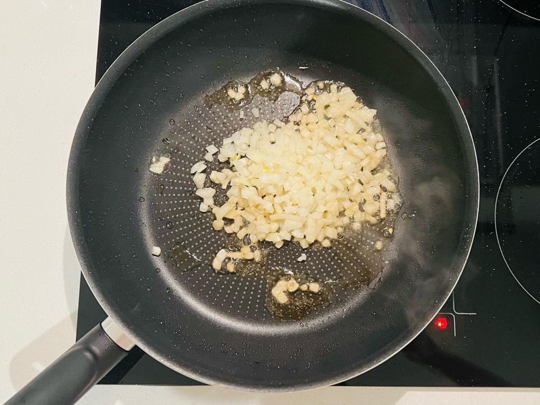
The chopped onion @ column 302, row 172 — how wide is it in reality?
137 mm
Looking at this photo, what's the depth of the chopped onion @ column 302, row 172?
385 mm
